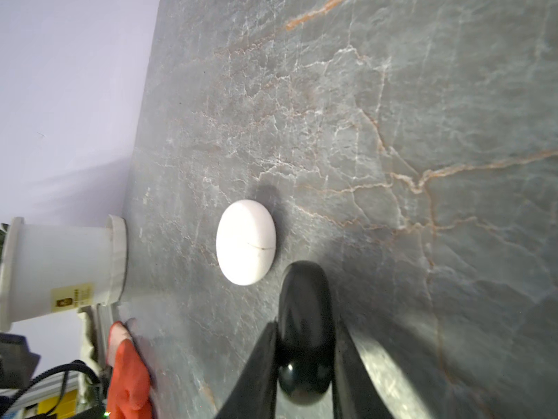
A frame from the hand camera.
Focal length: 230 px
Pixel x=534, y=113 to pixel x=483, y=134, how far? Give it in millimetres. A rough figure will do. Close to 13 mm.
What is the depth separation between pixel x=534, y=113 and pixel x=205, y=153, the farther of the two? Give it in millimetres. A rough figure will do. by 175 mm
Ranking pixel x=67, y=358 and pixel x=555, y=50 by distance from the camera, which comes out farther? My answer is pixel x=67, y=358.
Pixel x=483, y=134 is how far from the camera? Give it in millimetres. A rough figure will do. I'd say 71 mm.
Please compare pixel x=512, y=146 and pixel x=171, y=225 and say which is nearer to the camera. Going with pixel x=512, y=146.
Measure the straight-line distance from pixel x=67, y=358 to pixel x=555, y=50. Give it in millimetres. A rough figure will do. The distance is about 888 mm.
